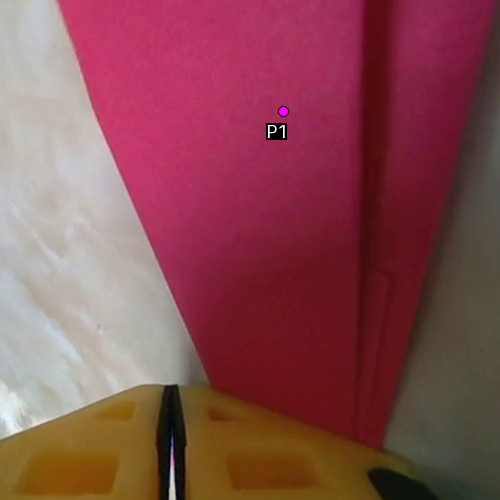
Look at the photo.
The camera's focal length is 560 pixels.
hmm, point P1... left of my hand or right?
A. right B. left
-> A
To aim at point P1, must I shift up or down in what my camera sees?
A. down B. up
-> B
